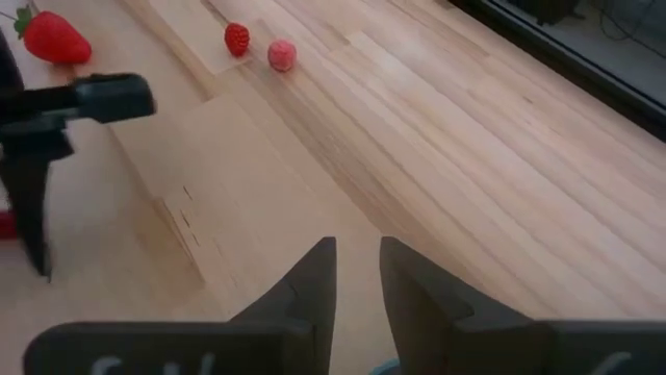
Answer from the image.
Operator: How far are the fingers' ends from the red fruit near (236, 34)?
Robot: Distance is 26.6 cm.
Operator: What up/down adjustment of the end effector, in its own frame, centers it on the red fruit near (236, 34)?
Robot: It's 8.0 cm up.
